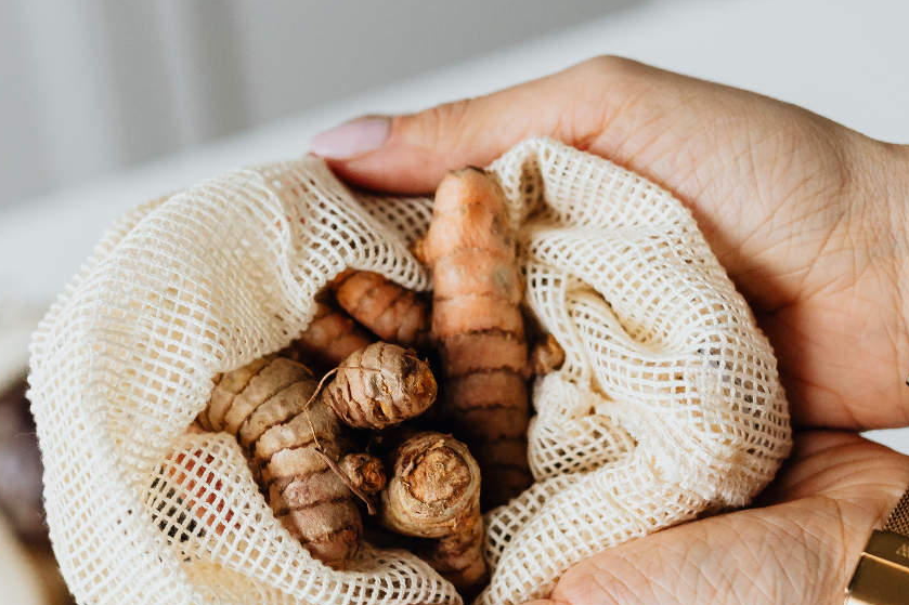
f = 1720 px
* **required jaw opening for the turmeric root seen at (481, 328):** 17 millimetres
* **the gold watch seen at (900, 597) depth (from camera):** 309 millimetres
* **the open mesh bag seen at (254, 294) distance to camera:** 318 millimetres
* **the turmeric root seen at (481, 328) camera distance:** 319 millimetres
